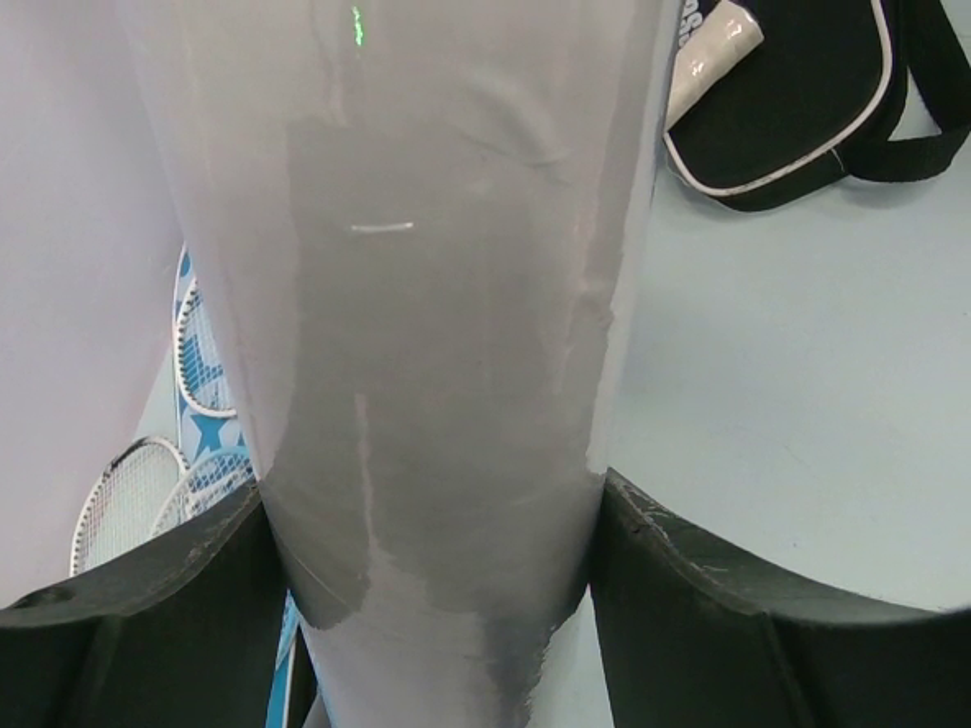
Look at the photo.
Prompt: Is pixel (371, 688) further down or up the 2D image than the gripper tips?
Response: Down.

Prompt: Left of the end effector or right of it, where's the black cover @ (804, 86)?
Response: Right.

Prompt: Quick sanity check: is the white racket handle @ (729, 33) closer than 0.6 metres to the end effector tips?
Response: Yes.

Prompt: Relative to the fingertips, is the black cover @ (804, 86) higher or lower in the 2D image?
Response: Higher.

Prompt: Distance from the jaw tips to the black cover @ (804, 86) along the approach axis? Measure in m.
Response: 0.231 metres.

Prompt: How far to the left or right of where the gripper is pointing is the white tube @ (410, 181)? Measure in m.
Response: 0.003 metres left.

